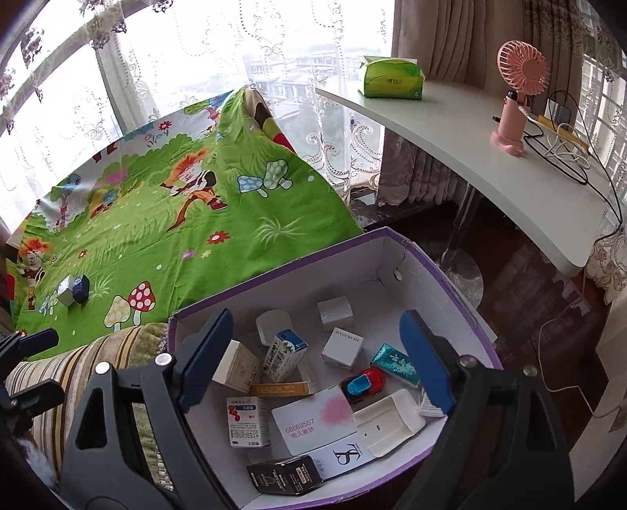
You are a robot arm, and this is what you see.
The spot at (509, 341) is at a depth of 70.5 cm.
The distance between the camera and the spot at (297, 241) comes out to 31.0 cm.
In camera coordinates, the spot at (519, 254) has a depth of 98.9 cm.
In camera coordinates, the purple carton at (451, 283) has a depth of 23.3 cm.
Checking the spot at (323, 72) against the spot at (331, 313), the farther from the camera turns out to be the spot at (323, 72).
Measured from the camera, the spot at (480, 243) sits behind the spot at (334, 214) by 73.4 cm.
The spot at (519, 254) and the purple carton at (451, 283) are 123.3 cm apart.
